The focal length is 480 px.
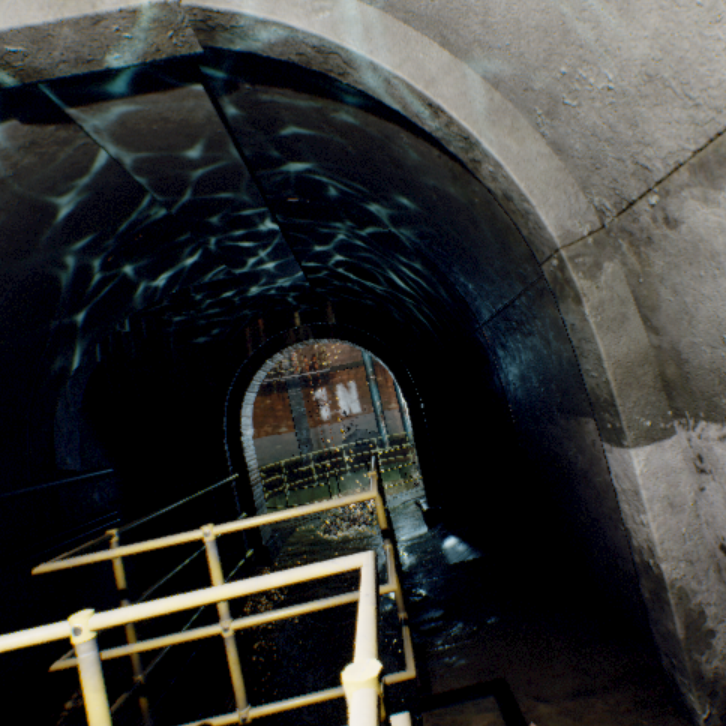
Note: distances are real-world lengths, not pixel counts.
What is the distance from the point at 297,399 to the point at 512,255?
68.7 ft

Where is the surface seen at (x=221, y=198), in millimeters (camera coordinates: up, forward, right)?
(1428, 4352, -1226)

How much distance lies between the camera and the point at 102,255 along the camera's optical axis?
464 centimetres

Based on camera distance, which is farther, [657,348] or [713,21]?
[657,348]

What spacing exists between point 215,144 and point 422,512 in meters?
8.00

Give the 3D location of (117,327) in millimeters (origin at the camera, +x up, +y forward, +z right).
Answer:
(463, 6775, -3313)

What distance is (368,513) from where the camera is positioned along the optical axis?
20498 millimetres

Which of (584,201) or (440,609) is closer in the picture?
(584,201)

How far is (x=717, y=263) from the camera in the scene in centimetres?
155

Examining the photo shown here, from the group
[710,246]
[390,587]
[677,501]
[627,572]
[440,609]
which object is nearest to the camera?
[710,246]

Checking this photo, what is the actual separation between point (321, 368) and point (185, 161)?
67.6ft

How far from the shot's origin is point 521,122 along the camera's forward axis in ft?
7.11

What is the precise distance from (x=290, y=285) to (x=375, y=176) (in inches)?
150

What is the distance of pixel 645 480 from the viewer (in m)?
2.00

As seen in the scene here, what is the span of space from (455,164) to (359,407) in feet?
70.4

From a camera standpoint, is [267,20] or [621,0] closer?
[621,0]

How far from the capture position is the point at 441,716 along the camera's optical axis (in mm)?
2450

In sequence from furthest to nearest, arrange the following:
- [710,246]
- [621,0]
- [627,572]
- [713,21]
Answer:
[627,572], [710,246], [621,0], [713,21]

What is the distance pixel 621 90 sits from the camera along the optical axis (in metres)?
1.63

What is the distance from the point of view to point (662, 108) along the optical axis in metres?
1.53

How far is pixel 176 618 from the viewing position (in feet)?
16.2

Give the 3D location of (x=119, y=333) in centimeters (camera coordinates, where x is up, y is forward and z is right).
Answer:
(40, 704, -342)

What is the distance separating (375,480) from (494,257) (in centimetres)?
178
